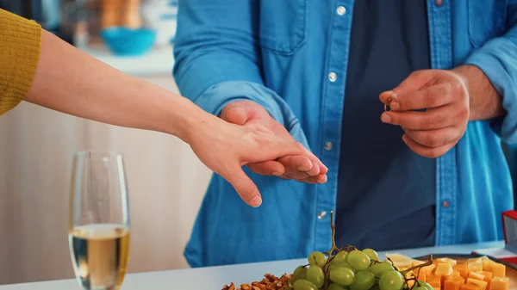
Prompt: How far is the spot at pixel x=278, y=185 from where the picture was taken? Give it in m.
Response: Approximately 1.95 m.

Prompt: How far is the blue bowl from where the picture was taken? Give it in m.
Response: Approximately 3.31 m.

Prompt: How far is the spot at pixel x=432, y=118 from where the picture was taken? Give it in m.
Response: Approximately 1.78 m.

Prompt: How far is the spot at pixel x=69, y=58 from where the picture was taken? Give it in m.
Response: Approximately 1.49 m.

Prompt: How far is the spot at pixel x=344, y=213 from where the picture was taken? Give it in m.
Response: Approximately 1.98 m.

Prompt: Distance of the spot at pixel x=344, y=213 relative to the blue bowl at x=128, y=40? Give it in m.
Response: The distance is about 1.50 m.

